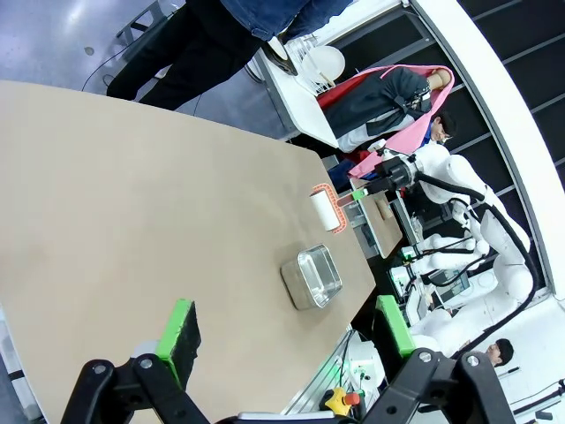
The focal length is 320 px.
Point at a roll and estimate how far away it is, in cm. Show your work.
Location: (320, 200)
Edge pixels: (317, 193), (334, 228)
Apparent size = √((334 − 317)² + (228 − 193)²) = 39 px
Real size ≈ 10.0 cm
Distance = focal length × real size / apparent size = 320 × 10.0 / 39 = 82.1 cm
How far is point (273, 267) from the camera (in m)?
0.661
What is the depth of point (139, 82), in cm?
133.0
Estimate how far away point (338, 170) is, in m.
2.290
